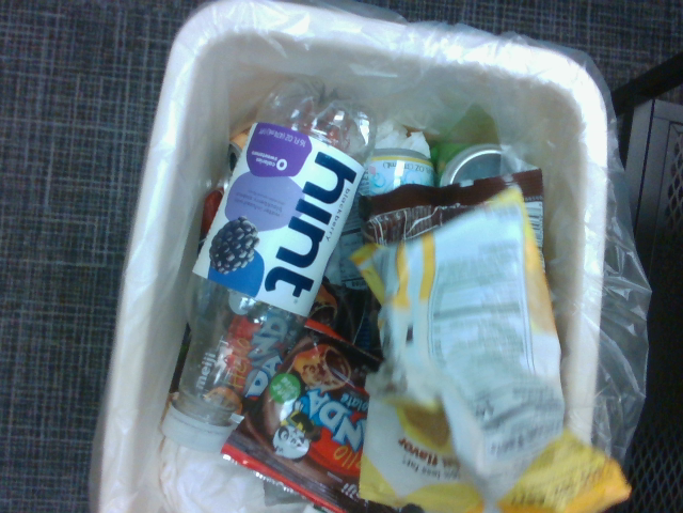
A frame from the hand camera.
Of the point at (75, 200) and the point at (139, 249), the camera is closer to the point at (139, 249).
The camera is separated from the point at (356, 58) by 33.1 centimeters.
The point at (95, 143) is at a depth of 51.0 centimeters.
